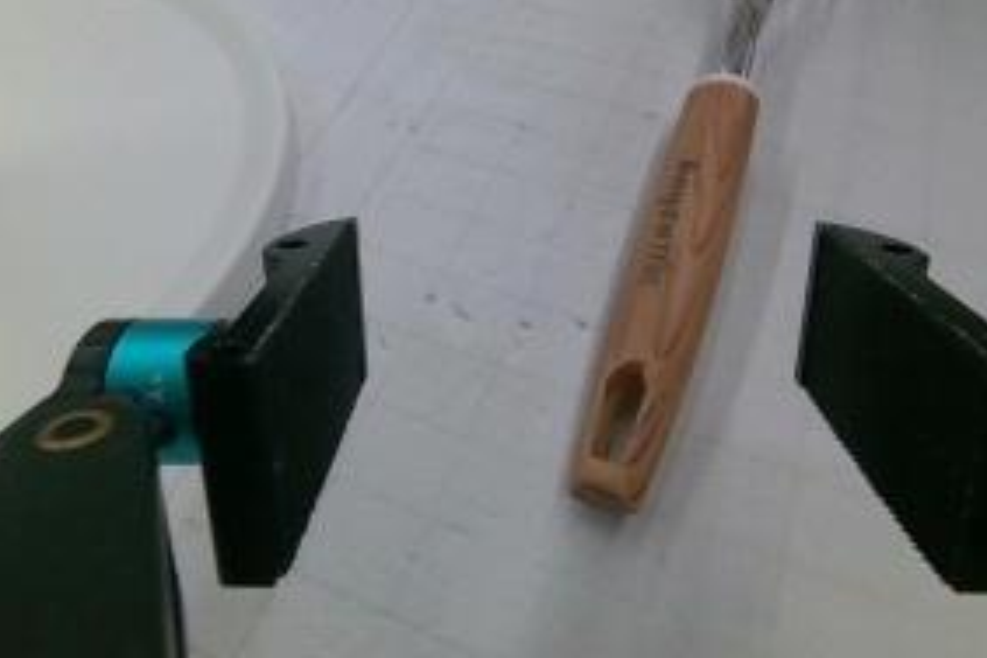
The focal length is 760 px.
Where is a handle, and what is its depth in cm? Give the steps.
Location: (677, 246)
Endpoints: (624, 278), (711, 304)
Apparent size = √((711 - 624)² + (304 - 278)²) = 91 px
True size ≈ 2.1 cm
Depth = focal length × true size / apparent size = 760 × 2.1 / 91 = 17.5 cm
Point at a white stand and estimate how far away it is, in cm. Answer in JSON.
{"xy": [92, 92], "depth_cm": 22.9}
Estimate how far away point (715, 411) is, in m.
0.18
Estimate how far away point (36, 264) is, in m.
0.19
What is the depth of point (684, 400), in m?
0.18
